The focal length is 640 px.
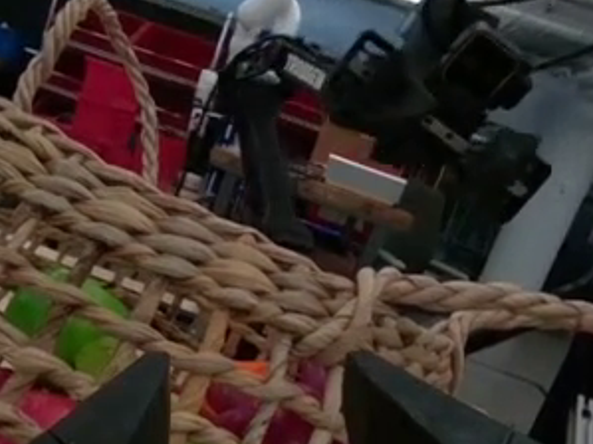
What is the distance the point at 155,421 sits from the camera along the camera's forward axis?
82 millimetres

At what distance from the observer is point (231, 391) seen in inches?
6.50

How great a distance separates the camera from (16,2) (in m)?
4.103

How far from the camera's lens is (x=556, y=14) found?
4156 mm

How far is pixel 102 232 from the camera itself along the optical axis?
0.167 meters

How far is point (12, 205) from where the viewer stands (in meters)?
0.168

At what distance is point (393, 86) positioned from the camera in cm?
50.3

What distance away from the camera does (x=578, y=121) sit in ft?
14.475

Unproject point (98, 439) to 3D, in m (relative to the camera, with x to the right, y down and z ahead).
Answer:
(-0.022, 0.024, 0.068)

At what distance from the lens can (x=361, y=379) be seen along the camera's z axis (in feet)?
0.319
